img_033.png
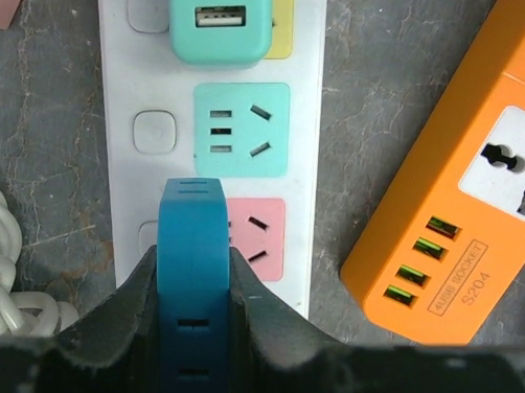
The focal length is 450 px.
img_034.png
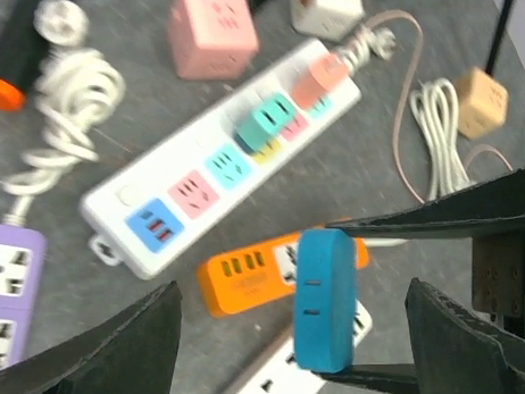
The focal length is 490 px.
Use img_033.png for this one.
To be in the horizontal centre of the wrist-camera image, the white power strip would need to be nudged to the right.
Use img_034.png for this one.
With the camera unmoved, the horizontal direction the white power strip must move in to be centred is right.
